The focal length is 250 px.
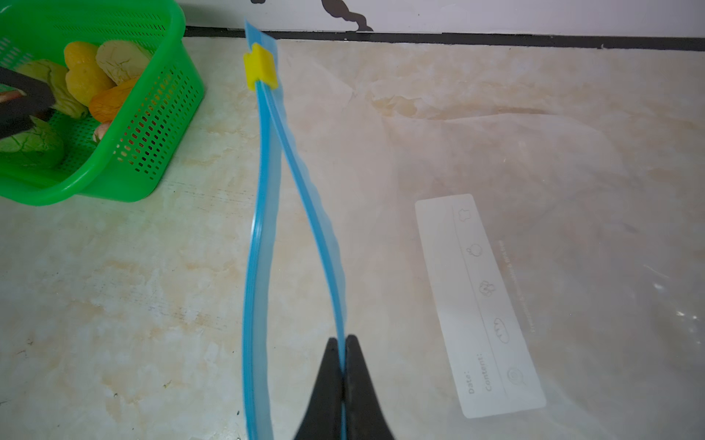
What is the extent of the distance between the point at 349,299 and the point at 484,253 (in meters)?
0.14

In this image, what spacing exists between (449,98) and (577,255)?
204 mm

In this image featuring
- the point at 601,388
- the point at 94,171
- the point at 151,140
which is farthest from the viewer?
the point at 151,140

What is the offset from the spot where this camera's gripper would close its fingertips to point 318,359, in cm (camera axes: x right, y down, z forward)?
(-2.2, 8.5, 14.4)

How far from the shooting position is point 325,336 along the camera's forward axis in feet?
0.80

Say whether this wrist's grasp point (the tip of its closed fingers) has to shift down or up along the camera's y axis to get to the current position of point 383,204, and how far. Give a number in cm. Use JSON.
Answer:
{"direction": "up", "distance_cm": 5.6}

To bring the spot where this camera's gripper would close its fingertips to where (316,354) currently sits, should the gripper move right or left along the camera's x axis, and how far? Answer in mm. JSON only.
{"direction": "left", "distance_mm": 24}

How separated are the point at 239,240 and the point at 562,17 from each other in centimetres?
48.7

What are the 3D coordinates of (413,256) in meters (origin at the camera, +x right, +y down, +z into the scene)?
(0.073, 0.046, 0.254)

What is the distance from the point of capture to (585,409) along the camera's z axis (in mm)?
197

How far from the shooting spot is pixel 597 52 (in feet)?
0.96

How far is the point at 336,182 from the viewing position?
0.965ft

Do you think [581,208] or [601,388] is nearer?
[601,388]

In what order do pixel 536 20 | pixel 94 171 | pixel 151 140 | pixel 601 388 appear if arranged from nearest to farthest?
pixel 601 388 < pixel 94 171 < pixel 151 140 < pixel 536 20

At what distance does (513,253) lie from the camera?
0.790ft

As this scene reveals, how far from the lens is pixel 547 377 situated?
20.7cm

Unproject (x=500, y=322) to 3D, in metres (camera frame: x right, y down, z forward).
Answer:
(0.144, 0.097, 0.224)

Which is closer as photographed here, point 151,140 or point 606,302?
point 606,302

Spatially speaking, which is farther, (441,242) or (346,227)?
(346,227)

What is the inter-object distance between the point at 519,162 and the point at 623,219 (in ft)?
0.33

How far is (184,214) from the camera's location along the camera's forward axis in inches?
12.31

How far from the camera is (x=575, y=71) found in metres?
0.29

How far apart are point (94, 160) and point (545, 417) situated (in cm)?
44.8

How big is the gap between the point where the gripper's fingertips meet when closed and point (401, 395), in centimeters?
17.1

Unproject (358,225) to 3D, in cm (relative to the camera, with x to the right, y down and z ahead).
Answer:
(1.7, 1.7, 27.4)

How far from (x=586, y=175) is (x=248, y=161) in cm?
38.1

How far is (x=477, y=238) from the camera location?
25.0 centimetres
